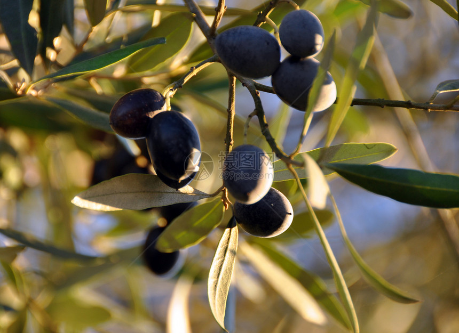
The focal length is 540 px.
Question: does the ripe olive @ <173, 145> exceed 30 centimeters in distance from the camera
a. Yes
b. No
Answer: b

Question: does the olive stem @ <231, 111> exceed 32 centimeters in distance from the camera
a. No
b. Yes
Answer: a

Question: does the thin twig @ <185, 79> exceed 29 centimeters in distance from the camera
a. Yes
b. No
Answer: b

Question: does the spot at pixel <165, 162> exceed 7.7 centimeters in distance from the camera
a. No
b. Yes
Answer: b

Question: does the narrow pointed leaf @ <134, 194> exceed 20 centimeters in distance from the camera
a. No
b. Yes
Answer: a

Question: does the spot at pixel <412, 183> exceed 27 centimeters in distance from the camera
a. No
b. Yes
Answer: a

